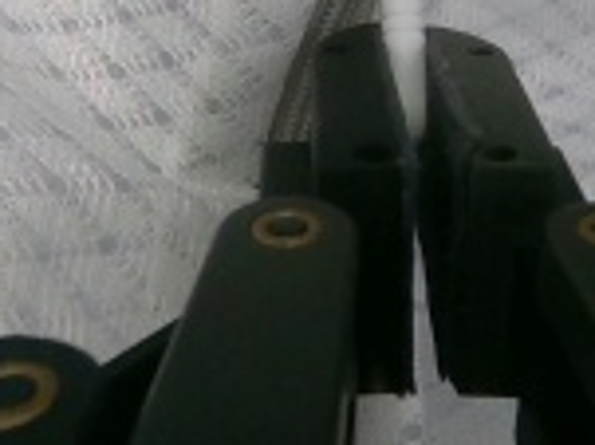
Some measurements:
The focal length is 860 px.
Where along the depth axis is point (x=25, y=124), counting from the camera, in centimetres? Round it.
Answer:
13
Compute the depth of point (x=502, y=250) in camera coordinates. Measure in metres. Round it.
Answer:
0.08
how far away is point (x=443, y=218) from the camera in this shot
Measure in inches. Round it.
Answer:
3
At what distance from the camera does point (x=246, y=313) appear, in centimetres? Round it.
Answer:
7
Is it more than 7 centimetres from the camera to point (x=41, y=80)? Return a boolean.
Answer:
true
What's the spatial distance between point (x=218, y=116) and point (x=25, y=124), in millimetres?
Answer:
29
